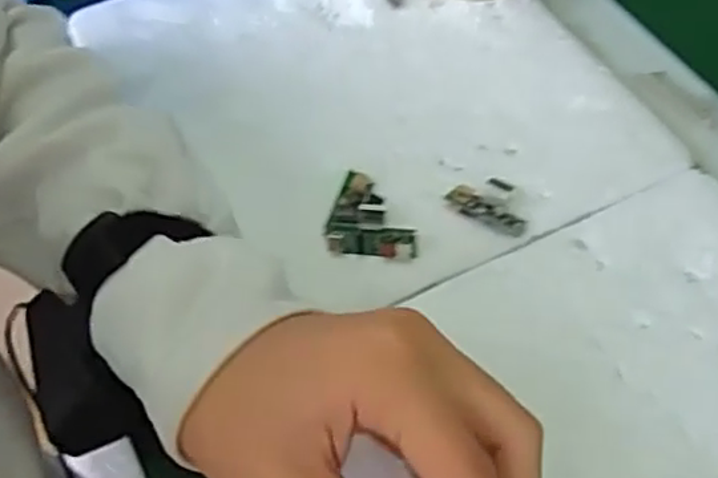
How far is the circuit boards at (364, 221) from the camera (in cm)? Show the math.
Edges: (323, 233), (416, 233)
Actual size ≈ 4.2 cm
Size in the image = 416 - 323 = 93 px
Focal length ≈ 790 px
Distance from the camera = focal length · actual size / size in the image = 790 · 4.2 / 93 = 35.7 cm
